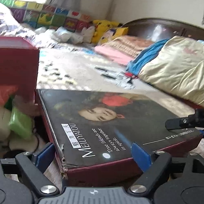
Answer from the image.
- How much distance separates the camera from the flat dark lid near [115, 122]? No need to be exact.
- Roughly 22 cm.
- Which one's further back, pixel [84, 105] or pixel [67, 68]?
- Pixel [67, 68].
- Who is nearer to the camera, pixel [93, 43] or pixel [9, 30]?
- Pixel [9, 30].
